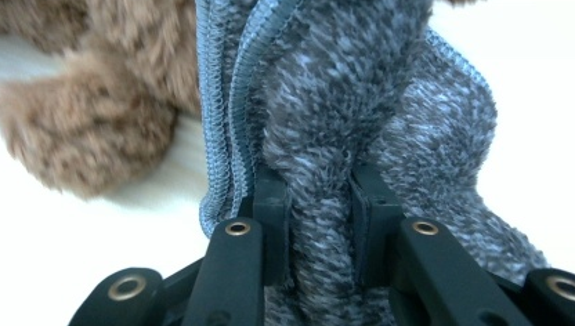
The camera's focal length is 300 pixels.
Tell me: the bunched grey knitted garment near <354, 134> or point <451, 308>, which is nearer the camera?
point <451, 308>
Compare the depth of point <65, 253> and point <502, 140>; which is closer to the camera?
point <65, 253>
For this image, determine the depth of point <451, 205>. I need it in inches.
4.0 inches
